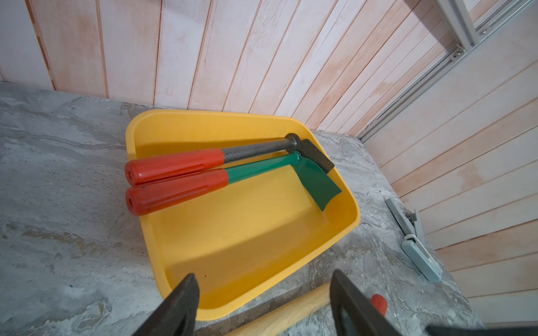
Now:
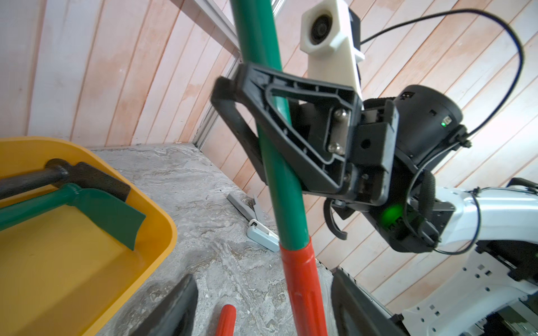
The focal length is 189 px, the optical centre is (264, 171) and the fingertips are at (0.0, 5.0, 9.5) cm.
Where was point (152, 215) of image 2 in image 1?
[343, 192]
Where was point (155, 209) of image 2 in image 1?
[346, 188]
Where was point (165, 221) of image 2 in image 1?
[352, 200]
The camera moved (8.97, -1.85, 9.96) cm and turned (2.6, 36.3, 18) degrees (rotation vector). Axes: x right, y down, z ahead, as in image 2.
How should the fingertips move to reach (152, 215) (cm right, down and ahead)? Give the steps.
In image 1: (343, 192)
Lens distortion: small
Corrected for the turn = (343, 192) rotated by (-2.6, -36.3, -18) degrees = (224, 194)
Disparity in x = 224 - 152 = 72 px
Pixels from centre = 224 - 264 = -40 px
Depth = (focal length · move right - pixels from centre · move ahead) / disparity = (189 · 8.97 - (-40) · 9.96) / 72 = (1695.33 - (-398.4)) / 72 = 2093.73 / 72 = 29.1 cm
Right of the camera ≈ -17.3 cm
Down from the camera ≈ 6.3 cm
From the fingertips = (right, down, depth) - fingertips = (-17.3, 6.3, 29.1) - (0.0, 5.0, 9.5) = (-17.3, 1.3, 19.6) cm
Between the fingers? no
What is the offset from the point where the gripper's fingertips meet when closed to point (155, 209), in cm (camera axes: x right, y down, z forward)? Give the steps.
In image 1: (346, 188)
Lens distortion: small
Corrected for the turn = (346, 188) rotated by (-2.6, -36.3, -18) degrees = (225, 189)
Disparity in x = 225 - 155 = 70 px
Pixels from centre = 225 - 264 = -39 px
Depth = (focal length · move right - pixels from centre · move ahead) / disparity = (189 · 8.97 - (-39) · 9.96) / 70 = (1695.33 - (-388.44)) / 70 = 2083.77 / 70 = 29.8 cm
Right of the camera ≈ -17.1 cm
Down from the camera ≈ 5.5 cm
From the fingertips = (right, down, depth) - fingertips = (-17.1, 5.5, 29.8) - (0.0, 5.0, 9.5) = (-17.1, 0.5, 20.3) cm
Between the fingers? no
